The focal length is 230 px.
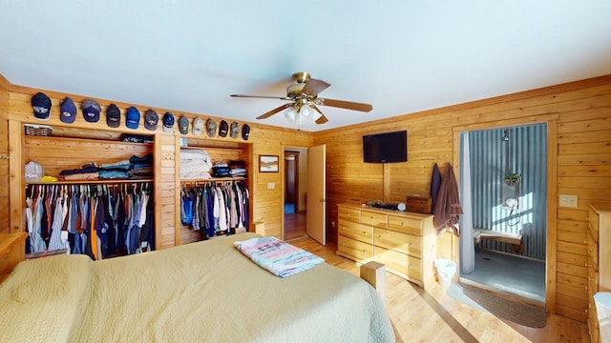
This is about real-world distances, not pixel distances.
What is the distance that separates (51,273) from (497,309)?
3631 millimetres

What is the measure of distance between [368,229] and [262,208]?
1.87 metres

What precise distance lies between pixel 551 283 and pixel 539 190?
1886mm

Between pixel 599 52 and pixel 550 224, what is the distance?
158 centimetres

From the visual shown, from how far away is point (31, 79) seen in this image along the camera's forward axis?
213 centimetres

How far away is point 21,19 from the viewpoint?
49.8 inches

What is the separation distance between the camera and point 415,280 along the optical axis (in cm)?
292

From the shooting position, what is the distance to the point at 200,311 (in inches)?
49.2

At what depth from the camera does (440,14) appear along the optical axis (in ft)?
4.08

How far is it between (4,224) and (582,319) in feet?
18.0

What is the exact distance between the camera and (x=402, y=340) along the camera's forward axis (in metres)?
1.98

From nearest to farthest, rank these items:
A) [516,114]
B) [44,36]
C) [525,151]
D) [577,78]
[44,36] → [577,78] → [516,114] → [525,151]

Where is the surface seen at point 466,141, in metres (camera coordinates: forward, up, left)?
(3.03, 0.39, -2.08)

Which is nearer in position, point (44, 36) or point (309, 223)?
point (44, 36)

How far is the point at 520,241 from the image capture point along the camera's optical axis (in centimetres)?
362

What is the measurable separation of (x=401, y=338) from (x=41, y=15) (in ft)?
10.6

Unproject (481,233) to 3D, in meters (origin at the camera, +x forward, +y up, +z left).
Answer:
(3.85, -1.03, -2.89)

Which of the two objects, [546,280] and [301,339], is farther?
[546,280]

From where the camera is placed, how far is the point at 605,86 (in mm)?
2066

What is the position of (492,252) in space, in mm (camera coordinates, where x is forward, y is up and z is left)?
(3938, -1354, -3134)

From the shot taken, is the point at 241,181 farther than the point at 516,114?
Yes

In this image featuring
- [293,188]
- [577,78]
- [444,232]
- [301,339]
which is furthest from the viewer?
[293,188]

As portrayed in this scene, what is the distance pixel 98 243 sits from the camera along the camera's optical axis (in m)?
2.81
